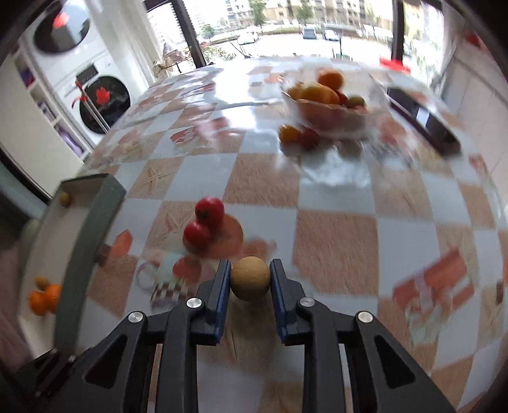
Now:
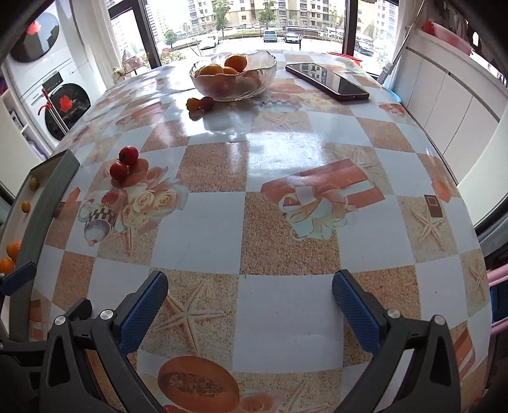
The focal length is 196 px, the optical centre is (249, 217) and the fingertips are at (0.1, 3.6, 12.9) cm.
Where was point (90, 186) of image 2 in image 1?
[148, 237]
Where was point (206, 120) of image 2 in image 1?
[309, 163]
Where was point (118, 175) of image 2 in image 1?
[197, 242]
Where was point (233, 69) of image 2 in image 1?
[335, 94]
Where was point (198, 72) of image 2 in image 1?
[295, 93]
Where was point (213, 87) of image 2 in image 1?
[314, 117]
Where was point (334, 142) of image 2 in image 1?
[448, 226]
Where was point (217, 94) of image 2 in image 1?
[315, 125]
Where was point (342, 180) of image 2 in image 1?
[451, 277]
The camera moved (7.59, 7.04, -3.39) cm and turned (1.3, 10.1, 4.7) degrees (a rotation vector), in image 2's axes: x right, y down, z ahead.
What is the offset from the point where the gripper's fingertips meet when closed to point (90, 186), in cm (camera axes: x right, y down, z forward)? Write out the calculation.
Match in image 1: (148, 237)
Lens distortion: too large to triangulate
Estimated depth ≈ 18.2 cm
Right of the camera ≈ -19.8 cm
Down from the camera ≈ -3.8 cm
From the fingertips = (right, down, depth) - fingertips = (-19.8, -3.8, 18.2) - (0.1, 3.6, 12.9) = (-19.9, -7.4, 5.3) cm
Between the fingers? no
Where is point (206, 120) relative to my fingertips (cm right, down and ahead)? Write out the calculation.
Match in image 1: (309, 163)
Lens distortion: too large to triangulate
Estimated depth ≈ 21.2 cm
Right of the camera ≈ -5.2 cm
Down from the camera ≈ -11.7 cm
From the fingertips = (right, down, depth) - fingertips = (-5.2, -11.7, 21.2) - (0.1, 3.6, 12.9) = (-5.3, -15.3, 8.3) cm
Between the fingers? no
